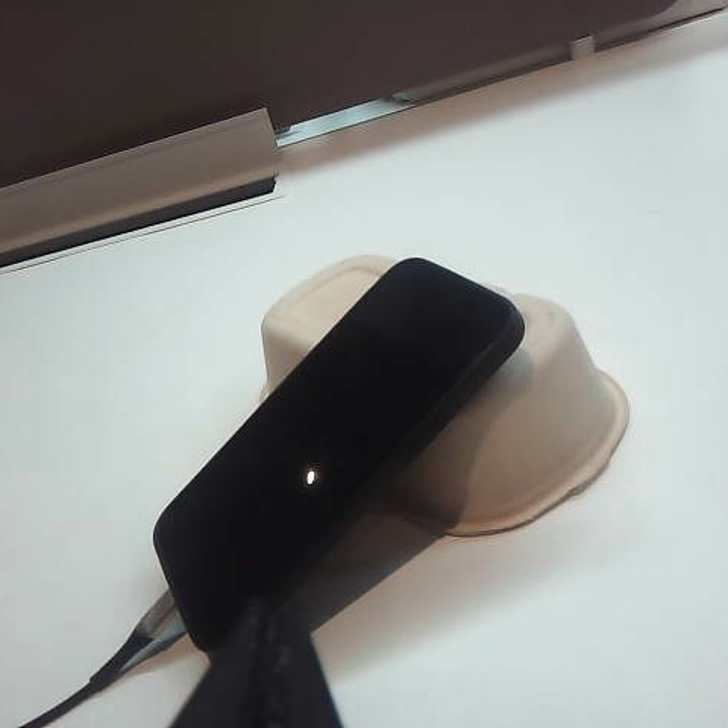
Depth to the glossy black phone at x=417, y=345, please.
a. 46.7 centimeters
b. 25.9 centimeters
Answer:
b. 25.9 centimeters
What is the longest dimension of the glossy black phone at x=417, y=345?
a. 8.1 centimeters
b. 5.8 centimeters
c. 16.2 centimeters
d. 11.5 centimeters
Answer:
c. 16.2 centimeters
